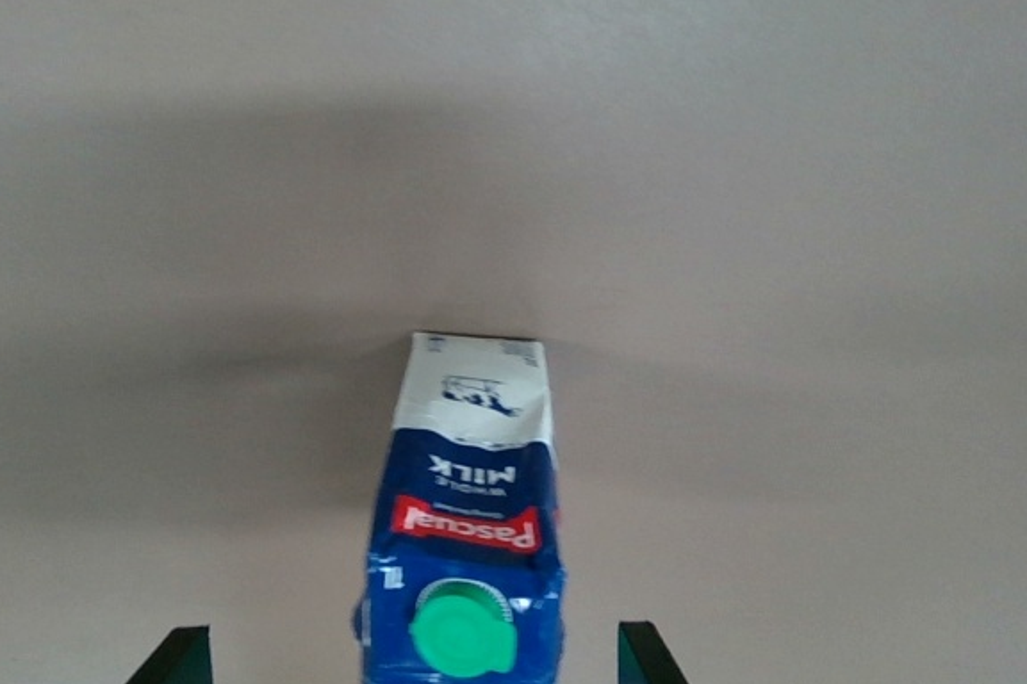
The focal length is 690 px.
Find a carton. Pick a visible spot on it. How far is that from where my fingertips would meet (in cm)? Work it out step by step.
Where the fingertips would meet: at (415, 634), depth ≈ 16.4 cm
Carton: at (468, 542), depth ≈ 24.9 cm
Forward = object depth - fingertip depth = 24.9 - 16.4 = 8.5 cm
Right of the fingertips ≈ 1.3 cm
Down from the fingertips ≈ -0.3 cm
Straight-line distance = √(forward² + right² + down²) = √(8.5² + 1.3² + (-0.3)²) = 8.6 cm
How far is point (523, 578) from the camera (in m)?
0.24
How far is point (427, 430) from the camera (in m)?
0.31
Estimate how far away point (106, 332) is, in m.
0.41
